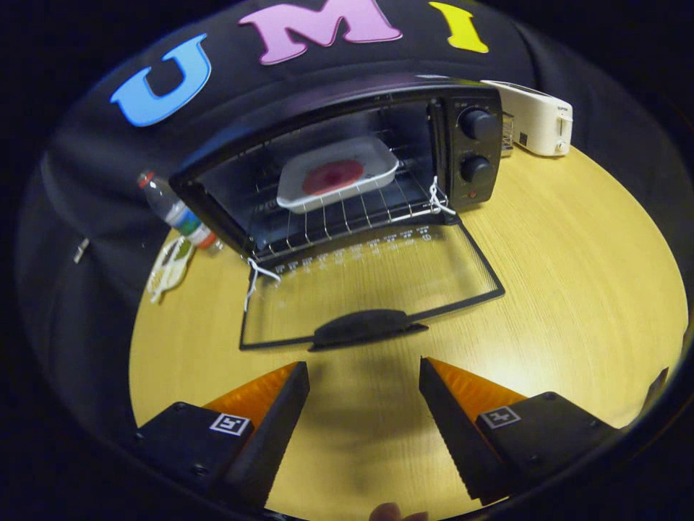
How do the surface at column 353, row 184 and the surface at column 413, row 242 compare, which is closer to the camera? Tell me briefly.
The surface at column 353, row 184, I think.
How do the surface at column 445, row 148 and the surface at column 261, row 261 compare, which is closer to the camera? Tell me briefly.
The surface at column 445, row 148, I think.
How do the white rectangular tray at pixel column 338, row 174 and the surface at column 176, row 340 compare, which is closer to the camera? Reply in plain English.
The white rectangular tray at pixel column 338, row 174, I think.
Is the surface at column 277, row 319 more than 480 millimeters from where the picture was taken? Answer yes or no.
no
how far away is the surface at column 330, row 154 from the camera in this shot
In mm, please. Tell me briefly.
About 288 millimeters from the camera.
